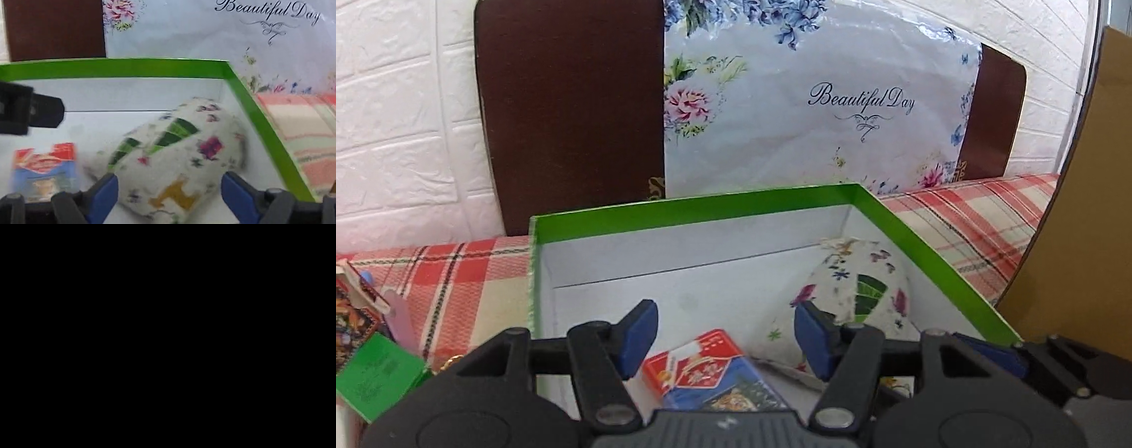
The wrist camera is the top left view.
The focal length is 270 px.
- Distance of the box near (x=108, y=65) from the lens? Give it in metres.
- 0.28 m
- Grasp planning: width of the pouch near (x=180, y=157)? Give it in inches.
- 3 in
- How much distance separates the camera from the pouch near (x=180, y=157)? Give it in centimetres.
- 19 cm
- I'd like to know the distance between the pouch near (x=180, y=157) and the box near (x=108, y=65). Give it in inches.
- 6 in
